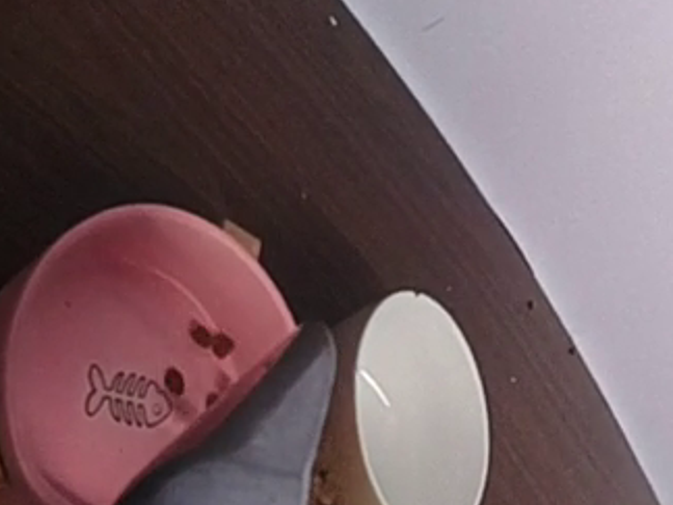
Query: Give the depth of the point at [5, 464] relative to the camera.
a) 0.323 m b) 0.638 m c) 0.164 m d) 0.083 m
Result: c
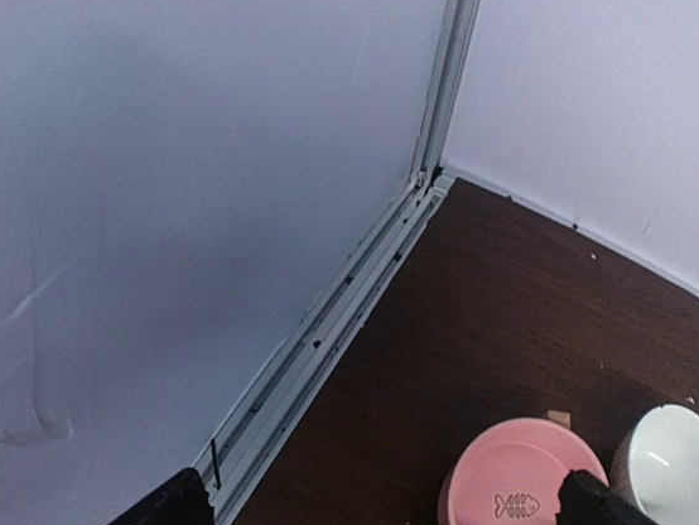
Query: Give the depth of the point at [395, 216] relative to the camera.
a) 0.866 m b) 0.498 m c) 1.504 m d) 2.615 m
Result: b
